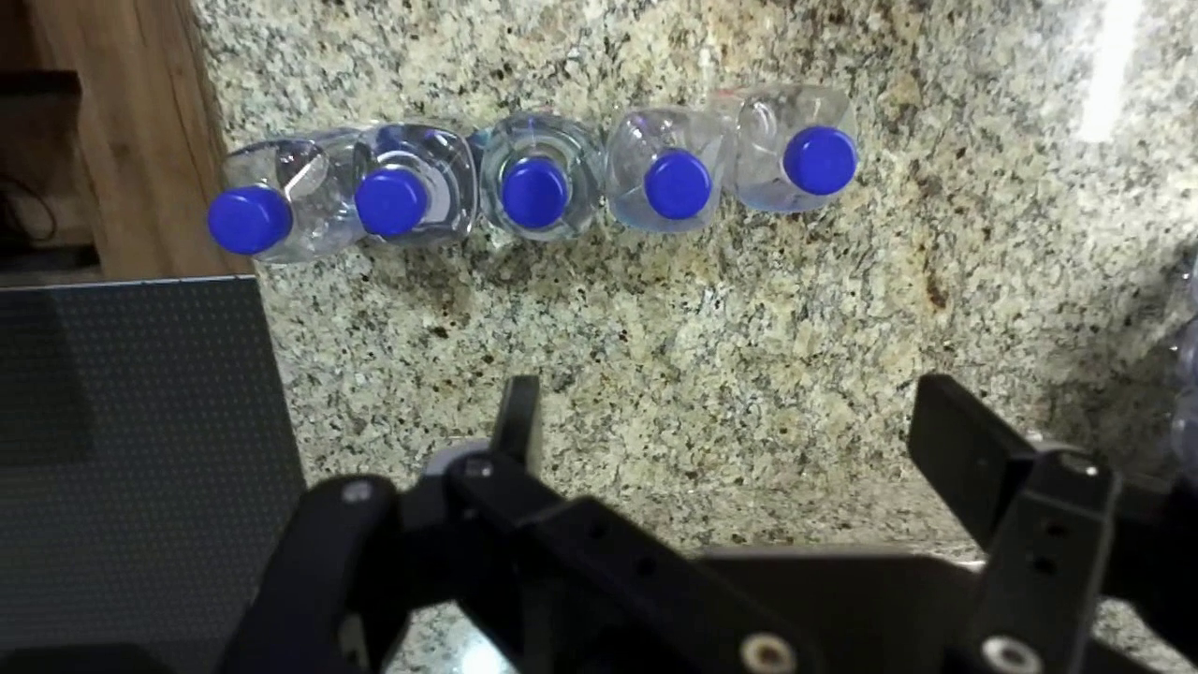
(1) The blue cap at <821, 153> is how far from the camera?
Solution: 0.30 meters
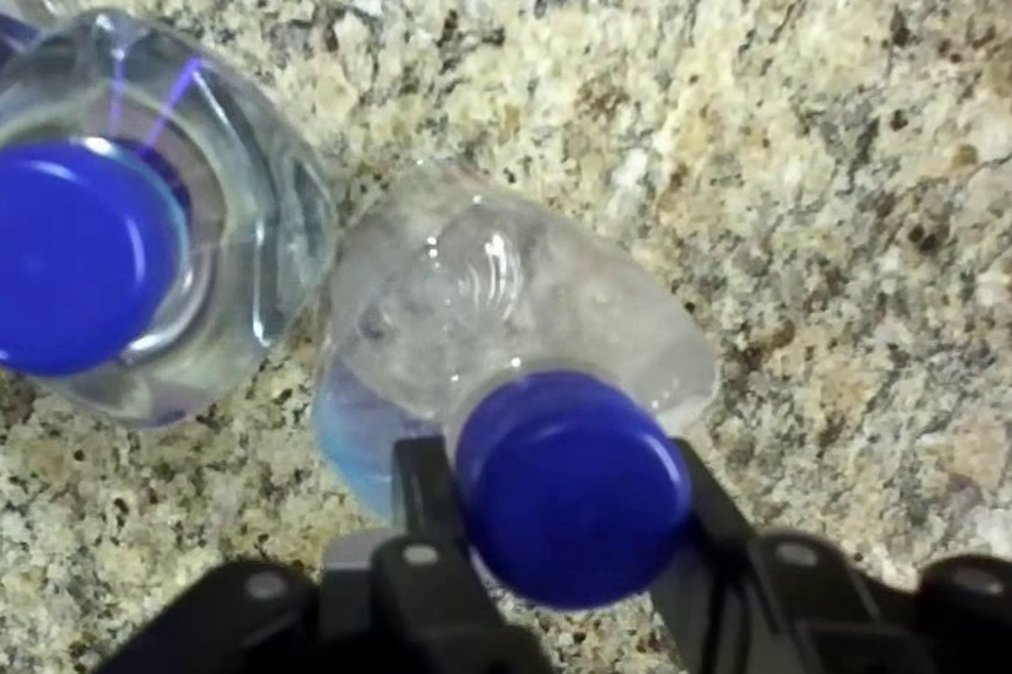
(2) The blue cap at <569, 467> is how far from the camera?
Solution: 0.14 meters
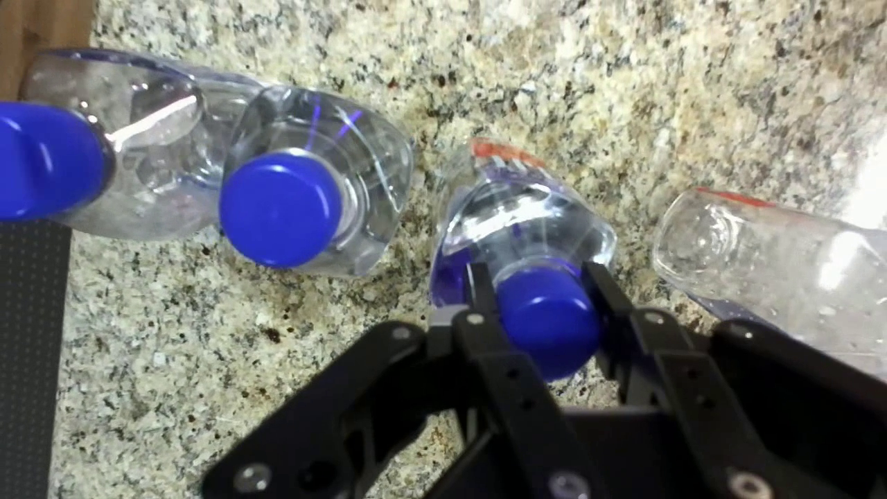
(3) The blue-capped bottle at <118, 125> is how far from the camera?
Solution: 0.15 meters
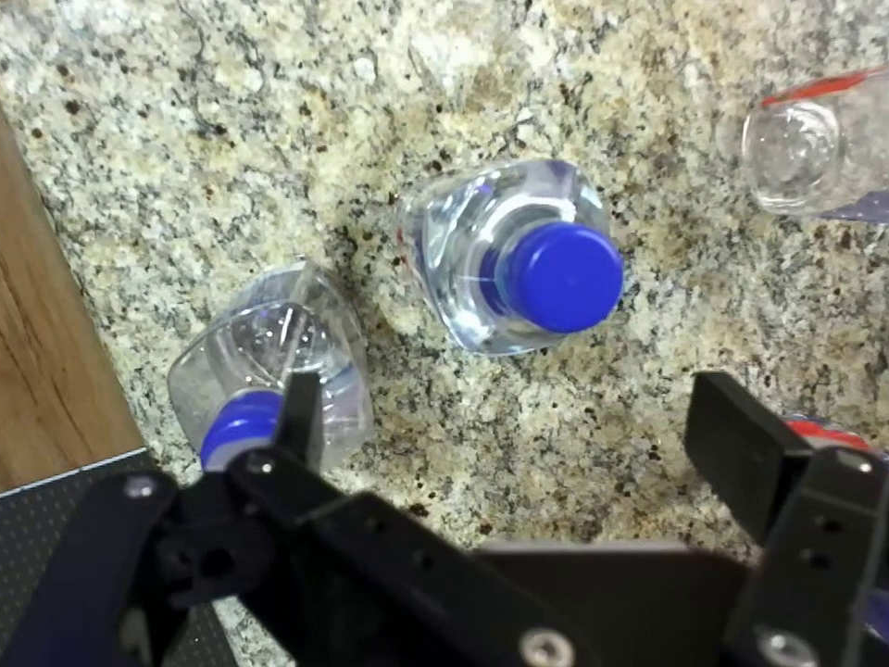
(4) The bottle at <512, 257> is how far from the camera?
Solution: 0.19 meters
